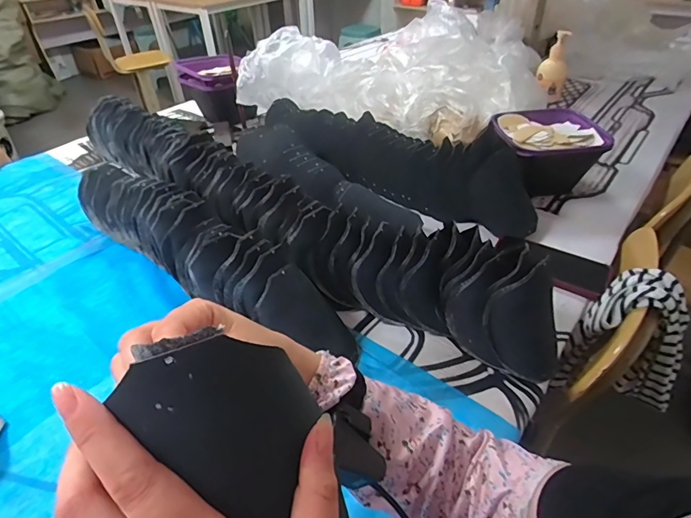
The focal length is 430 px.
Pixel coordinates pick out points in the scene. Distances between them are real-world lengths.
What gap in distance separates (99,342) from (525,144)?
736 millimetres

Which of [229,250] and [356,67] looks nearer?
[229,250]

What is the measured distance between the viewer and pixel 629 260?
26.30 inches

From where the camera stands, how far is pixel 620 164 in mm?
829

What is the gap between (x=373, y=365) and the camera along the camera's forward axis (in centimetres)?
54.4

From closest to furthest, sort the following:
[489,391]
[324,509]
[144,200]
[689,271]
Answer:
[324,509]
[489,391]
[144,200]
[689,271]

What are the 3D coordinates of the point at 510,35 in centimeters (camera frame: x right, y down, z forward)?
(41.0, -55.7, 107.6)

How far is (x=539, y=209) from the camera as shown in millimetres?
765

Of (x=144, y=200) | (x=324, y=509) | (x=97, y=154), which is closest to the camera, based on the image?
(x=324, y=509)

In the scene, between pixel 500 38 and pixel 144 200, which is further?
pixel 500 38

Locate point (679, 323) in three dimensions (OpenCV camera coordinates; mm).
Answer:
(417, 81, 539)

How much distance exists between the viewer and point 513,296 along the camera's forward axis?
0.487 metres

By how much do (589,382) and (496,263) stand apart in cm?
17.7

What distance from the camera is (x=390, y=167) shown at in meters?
0.819

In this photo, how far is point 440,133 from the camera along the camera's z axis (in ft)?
2.989

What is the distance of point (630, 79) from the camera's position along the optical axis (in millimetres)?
1005

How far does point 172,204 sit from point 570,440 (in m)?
1.229

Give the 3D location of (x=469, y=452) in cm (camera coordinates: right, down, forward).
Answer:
(10.4, 16.2, 36.1)

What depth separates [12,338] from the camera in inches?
23.35

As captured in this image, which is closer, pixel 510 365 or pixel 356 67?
pixel 510 365

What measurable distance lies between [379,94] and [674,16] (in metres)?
0.925

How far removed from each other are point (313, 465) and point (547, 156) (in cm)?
70.0

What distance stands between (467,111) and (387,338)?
520 mm
